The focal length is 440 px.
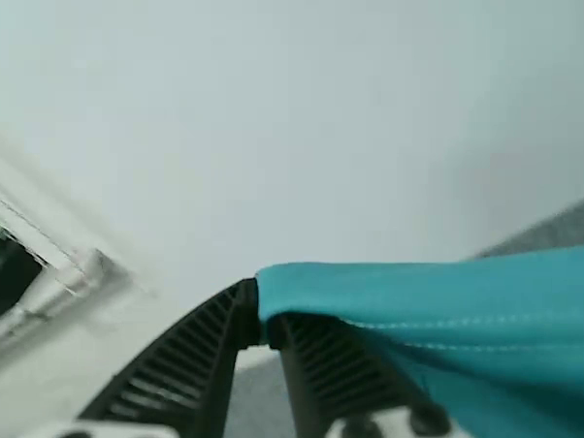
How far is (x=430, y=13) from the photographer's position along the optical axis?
1.330 feet

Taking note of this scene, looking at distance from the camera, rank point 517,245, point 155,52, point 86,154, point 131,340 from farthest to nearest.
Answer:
1. point 131,340
2. point 517,245
3. point 86,154
4. point 155,52

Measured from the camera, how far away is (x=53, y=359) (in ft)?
1.919

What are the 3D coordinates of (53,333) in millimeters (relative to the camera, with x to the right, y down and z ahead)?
(-306, 148, 562)

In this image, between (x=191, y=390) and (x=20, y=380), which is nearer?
(x=191, y=390)

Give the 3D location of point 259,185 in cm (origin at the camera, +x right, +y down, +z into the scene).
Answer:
(-3.7, -3.8, 49.1)

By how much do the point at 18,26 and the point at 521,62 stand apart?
1.524ft

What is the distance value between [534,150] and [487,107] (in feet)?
0.262

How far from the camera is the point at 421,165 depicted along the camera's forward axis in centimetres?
48.7

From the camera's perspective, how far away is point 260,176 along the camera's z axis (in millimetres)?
486

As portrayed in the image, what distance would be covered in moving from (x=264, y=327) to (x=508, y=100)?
1.415ft

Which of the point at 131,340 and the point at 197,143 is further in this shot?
the point at 131,340

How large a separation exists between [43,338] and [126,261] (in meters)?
0.170

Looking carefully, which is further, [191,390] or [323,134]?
[323,134]

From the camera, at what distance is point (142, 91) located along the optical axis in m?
0.418

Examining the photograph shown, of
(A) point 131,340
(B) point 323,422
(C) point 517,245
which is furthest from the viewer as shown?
(A) point 131,340

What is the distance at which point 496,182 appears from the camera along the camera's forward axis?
1.644 feet

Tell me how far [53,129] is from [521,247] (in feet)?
1.669

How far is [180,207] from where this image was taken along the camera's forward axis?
19.19 inches

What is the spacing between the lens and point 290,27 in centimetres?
40.3

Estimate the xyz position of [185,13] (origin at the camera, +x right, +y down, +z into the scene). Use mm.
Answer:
(-94, -183, 388)

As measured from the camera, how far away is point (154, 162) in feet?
1.497

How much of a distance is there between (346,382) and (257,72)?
14.83 inches
